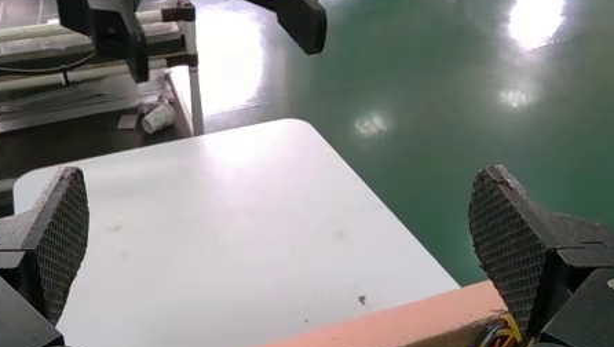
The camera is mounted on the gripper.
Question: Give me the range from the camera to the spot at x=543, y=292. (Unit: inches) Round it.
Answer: 5 inches

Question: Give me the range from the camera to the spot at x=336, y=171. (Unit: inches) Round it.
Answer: 44 inches

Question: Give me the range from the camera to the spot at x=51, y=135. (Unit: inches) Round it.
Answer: 67 inches

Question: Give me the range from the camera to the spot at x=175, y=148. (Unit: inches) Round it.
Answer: 46 inches

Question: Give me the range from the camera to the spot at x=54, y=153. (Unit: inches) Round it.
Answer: 64 inches

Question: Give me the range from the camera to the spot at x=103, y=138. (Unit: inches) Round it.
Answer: 67 inches

